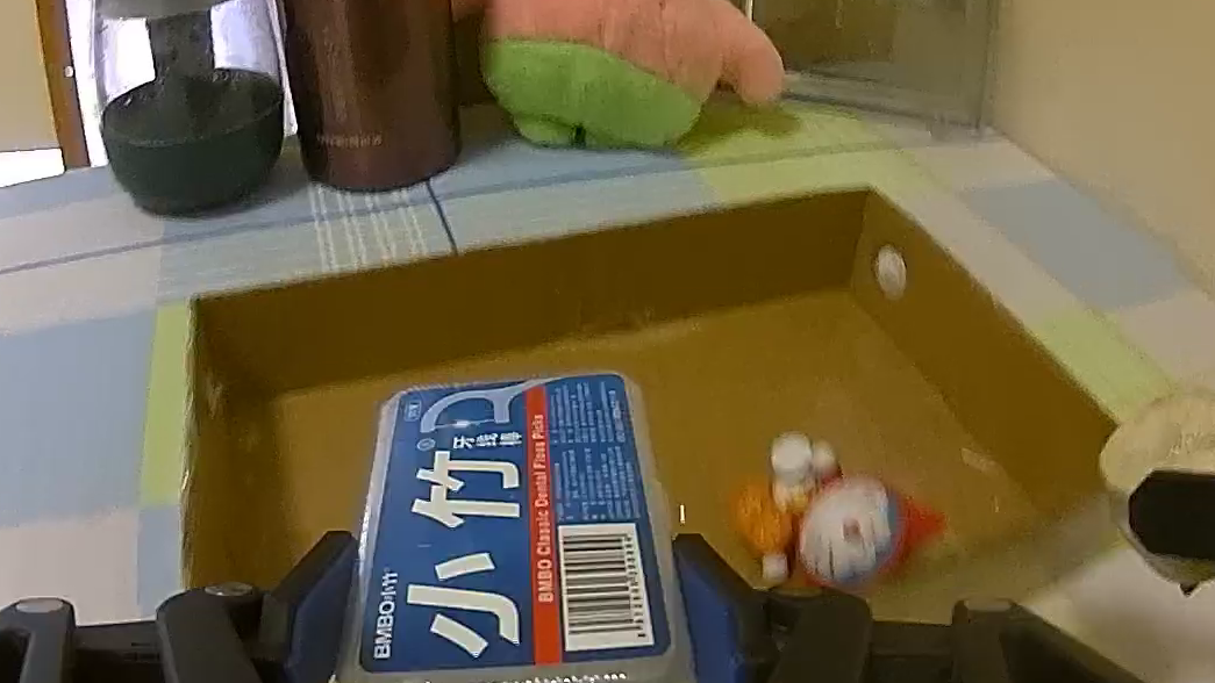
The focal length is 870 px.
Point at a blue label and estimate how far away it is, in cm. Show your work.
Pixel: (512, 547)
Edge pixels: (376, 535), (647, 513)
Size in the image = sqrt((647 - 376)^2 + (535 - 513)^2) = 272 px
Actual size: about 4.6 cm
Depth = focal length * actual size / size in the image = 870 * 4.6 / 272 = 14.7 cm
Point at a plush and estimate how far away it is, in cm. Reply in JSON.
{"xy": [608, 44], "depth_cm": 52.3}
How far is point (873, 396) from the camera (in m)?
0.393
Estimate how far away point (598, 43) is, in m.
0.525
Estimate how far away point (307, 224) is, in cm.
52.9
